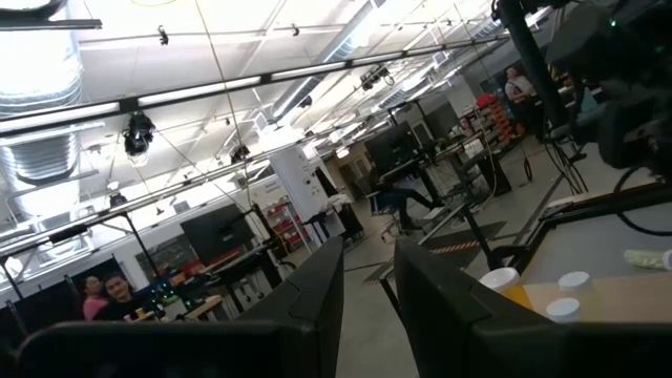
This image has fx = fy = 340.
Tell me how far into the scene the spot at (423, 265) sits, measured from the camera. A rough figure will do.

0.08 metres

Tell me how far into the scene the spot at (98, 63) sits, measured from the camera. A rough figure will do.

2.45 metres

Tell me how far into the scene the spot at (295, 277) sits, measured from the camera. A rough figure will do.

0.08 metres

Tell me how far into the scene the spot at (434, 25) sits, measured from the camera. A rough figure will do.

4.11 metres

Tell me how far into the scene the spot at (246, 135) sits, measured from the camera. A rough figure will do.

4.32 metres

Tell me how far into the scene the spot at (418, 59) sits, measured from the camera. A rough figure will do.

4.13 metres

